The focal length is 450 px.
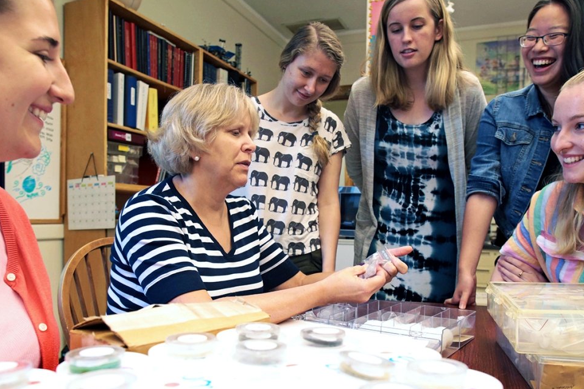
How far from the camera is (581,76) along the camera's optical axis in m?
1.12

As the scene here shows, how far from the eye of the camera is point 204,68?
3.51 m

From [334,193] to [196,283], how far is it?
893 mm

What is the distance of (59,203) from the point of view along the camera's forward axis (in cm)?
262

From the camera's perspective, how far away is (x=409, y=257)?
1.60 meters

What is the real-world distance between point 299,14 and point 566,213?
422cm

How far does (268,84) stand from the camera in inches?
210

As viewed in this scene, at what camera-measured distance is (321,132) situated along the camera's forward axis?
1.69 meters

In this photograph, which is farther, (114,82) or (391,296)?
(114,82)

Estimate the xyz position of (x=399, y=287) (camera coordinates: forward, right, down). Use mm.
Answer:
(1599, 380, 327)

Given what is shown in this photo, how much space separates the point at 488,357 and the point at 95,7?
2.59 meters

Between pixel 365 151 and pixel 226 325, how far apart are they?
1.17 meters

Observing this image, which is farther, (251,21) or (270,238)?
(251,21)

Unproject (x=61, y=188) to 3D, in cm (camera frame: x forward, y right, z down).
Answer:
(262, -132, -3)

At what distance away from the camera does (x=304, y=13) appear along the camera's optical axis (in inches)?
188

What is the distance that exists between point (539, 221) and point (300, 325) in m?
0.74

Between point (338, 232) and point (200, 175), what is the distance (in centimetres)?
71

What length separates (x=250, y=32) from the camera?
4.81m

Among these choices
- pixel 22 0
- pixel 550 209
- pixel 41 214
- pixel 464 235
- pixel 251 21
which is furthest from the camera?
pixel 251 21

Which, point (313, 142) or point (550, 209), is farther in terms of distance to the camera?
point (313, 142)

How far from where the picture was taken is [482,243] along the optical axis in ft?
4.80

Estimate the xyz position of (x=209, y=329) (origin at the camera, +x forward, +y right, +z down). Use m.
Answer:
(0.58, -0.10, 0.17)

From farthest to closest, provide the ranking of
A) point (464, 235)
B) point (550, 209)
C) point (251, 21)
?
point (251, 21) > point (464, 235) > point (550, 209)
